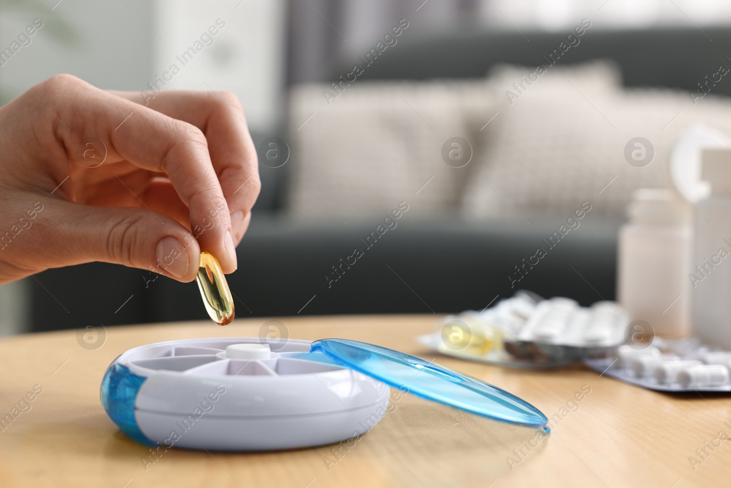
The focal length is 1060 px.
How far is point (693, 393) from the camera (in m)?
0.415
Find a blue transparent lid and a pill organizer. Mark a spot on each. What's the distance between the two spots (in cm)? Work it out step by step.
Blue transparent lid: at (431, 380), depth ≈ 33.4 cm
Pill organizer: at (280, 392), depth ≈ 32.8 cm
Gap in the image plane ≈ 4.7 cm
Depth gap = 33.4 - 32.8 = 0.6 cm
Straight-line distance = sqrt(gap in the image plane^2 + depth gap^2) = sqrt(4.7^2 + 0.6^2) = 4.7 cm
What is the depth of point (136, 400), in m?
0.332
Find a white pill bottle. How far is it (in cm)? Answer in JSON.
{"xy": [656, 261], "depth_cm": 56.2}
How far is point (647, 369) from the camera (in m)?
0.431
